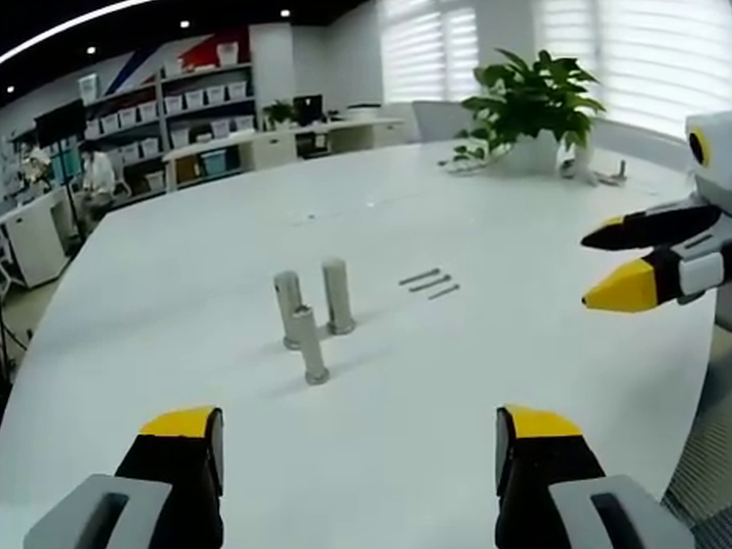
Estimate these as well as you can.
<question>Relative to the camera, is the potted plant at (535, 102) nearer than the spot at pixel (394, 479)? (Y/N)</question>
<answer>N</answer>
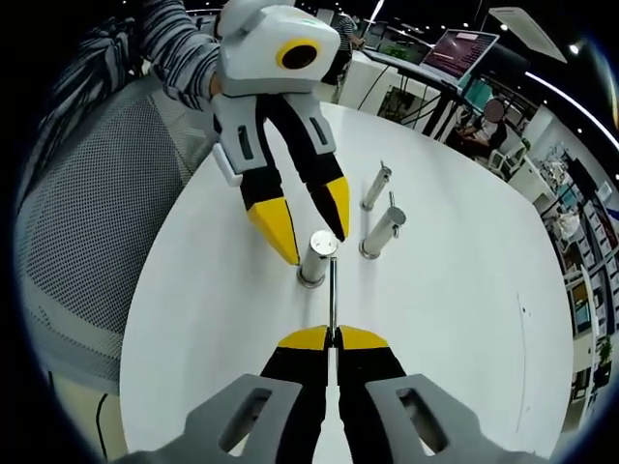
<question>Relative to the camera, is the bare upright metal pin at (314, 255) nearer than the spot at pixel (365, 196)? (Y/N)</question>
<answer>Y</answer>
